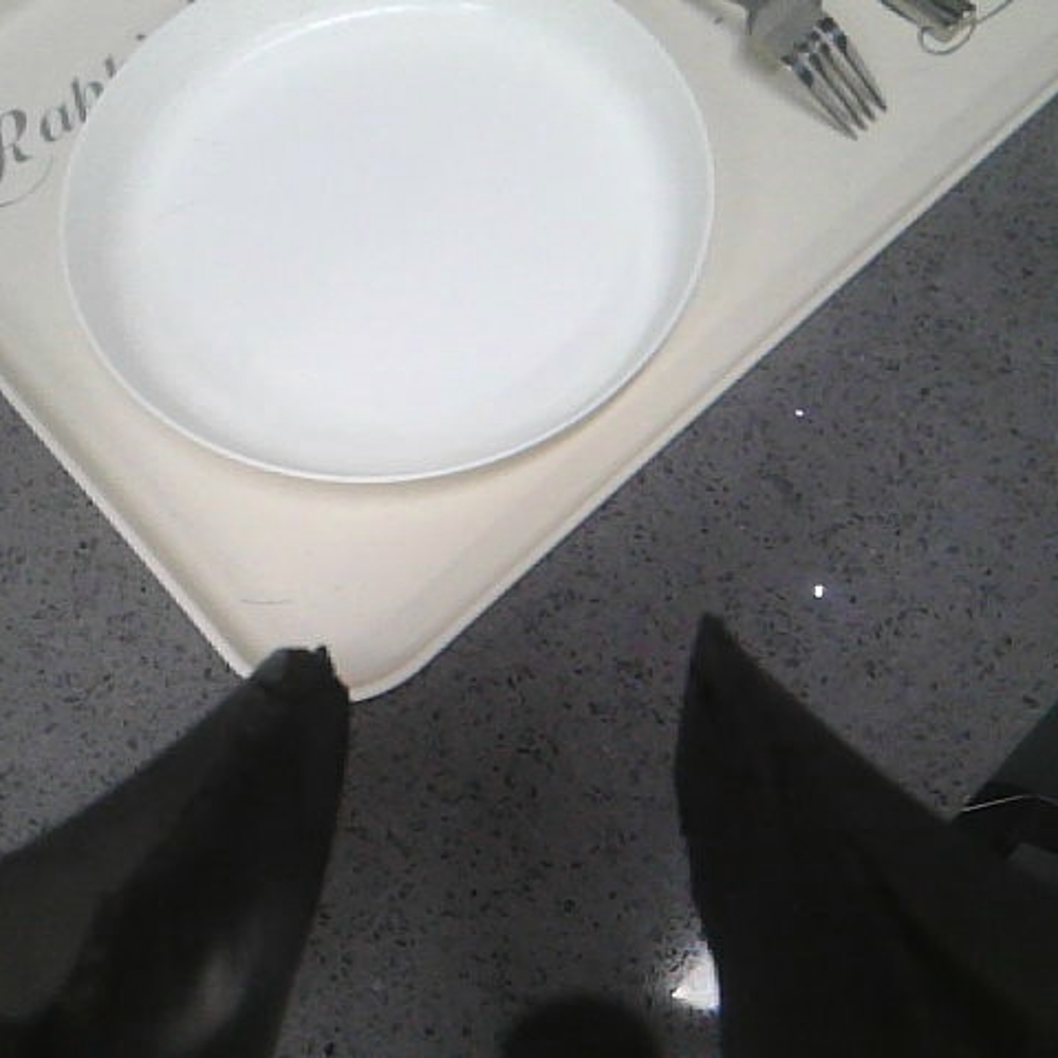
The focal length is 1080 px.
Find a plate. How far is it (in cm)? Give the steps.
Location: (382, 236)
Edge pixels: (62, 240), (706, 240)
Size in pixels = 706 − 62 = 644 px
Actual size ≈ 18.0 cm
Depth = focal length × actual size / size in pixels = 1080 × 18.0 / 644 = 30.2 cm
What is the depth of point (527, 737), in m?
0.267
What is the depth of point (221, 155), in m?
0.336
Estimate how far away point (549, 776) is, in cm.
26.3
